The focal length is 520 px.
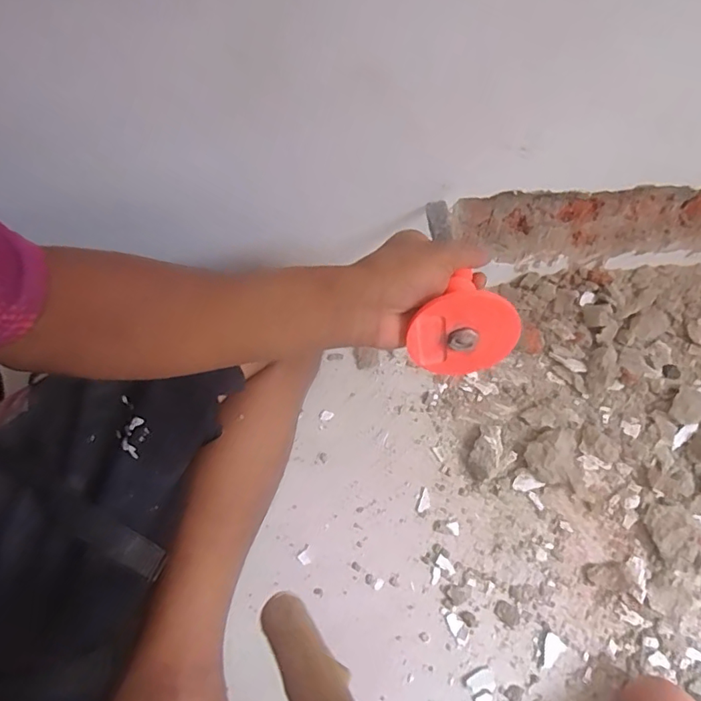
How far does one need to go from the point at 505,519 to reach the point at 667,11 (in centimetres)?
44.7

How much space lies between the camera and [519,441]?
57.5 centimetres

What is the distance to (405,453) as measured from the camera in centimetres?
57.1

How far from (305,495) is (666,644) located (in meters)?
0.38

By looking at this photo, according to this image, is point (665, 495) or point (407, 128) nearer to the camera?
point (407, 128)

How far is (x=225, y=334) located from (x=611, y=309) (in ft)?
1.51

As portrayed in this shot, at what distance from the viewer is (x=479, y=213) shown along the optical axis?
0.57m

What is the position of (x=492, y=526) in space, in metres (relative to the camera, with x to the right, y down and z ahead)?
(0.148, 0.184, 0.543)

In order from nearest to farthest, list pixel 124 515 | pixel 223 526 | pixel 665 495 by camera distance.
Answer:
1. pixel 124 515
2. pixel 223 526
3. pixel 665 495

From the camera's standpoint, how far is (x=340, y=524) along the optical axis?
0.54 metres

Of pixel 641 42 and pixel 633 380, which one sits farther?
pixel 633 380

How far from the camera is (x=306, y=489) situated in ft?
1.81

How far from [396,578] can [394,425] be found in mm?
158

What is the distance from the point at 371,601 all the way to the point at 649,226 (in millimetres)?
524

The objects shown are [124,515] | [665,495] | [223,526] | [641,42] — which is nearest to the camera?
[641,42]

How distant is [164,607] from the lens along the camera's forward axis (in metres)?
0.45

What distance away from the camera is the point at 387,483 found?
556mm

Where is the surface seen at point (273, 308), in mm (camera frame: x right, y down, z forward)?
(-53, -29, 355)

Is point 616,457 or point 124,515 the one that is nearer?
point 124,515

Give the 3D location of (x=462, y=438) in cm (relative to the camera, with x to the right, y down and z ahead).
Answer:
(12.5, 9.8, 57.8)

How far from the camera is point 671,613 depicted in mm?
511

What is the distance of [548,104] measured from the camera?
39.5 cm

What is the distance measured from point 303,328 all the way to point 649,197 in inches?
18.16
